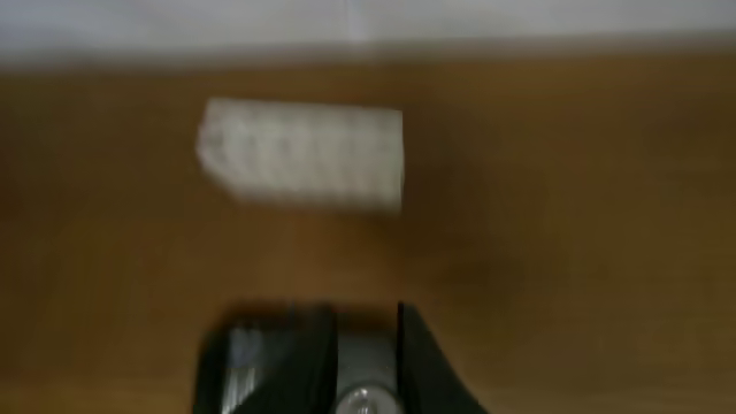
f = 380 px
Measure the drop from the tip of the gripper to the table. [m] 0.284
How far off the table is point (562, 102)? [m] 0.000
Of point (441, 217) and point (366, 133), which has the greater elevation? point (366, 133)
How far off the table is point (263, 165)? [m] 0.087
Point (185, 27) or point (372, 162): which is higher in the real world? point (372, 162)
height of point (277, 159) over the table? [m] 0.088
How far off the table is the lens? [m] 0.386
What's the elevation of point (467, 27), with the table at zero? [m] 0.049
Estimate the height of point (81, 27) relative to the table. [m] 0.069
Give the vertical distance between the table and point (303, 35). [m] 0.048
